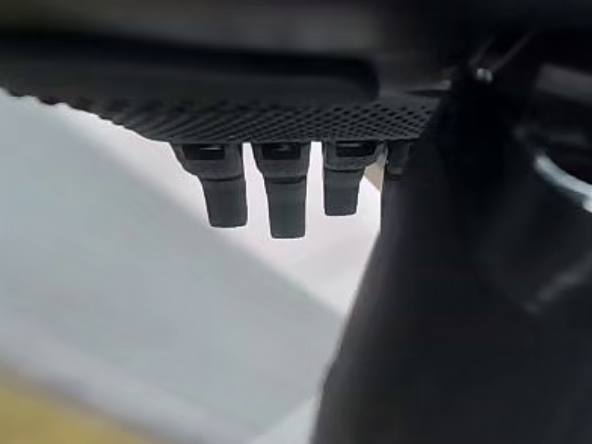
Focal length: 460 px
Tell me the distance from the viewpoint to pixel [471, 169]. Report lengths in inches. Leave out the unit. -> 2.3
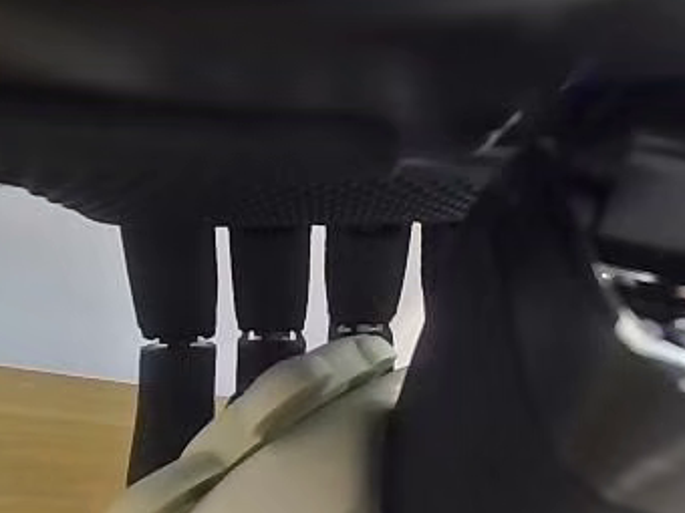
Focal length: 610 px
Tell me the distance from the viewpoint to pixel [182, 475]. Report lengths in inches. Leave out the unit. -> 3.8
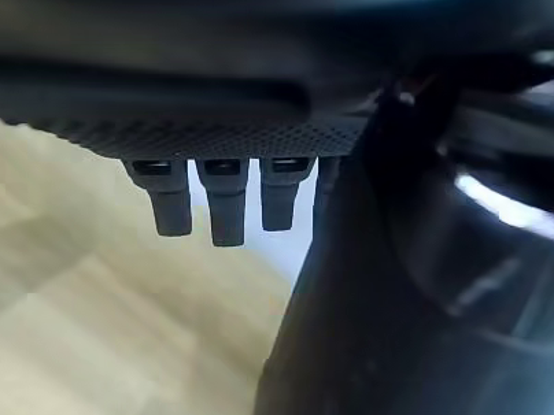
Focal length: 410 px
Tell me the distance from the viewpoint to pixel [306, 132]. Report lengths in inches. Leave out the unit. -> 3.1
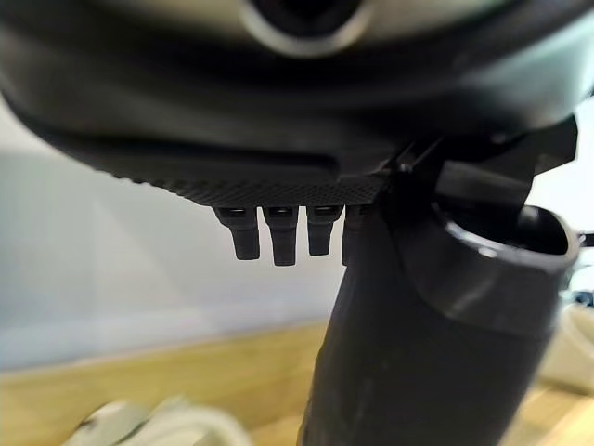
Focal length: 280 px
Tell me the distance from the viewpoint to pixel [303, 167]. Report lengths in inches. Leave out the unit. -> 2.5
